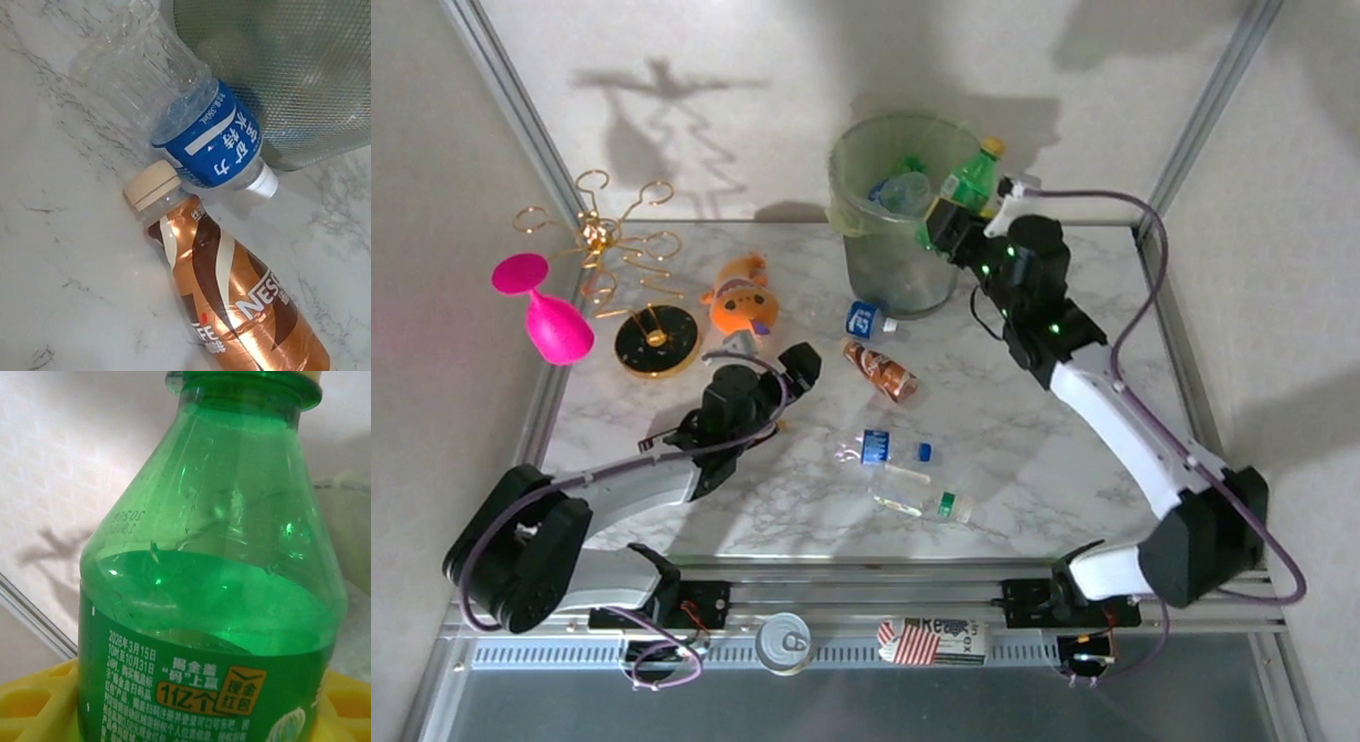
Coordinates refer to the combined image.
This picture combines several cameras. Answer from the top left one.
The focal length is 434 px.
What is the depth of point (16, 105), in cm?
23.1
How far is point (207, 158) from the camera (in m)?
0.27
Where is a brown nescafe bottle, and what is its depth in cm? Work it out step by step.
Pixel: (235, 324)
Endpoints: (189, 319), (264, 264)
Span in the image = sqrt((264 - 189)**2 + (319 - 264)**2) = 93 px
Physical span ~ 5.4 cm
Distance from the camera = focal length * physical span / span in the image = 434 * 5.4 / 93 = 25.2 cm
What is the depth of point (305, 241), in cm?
41.2
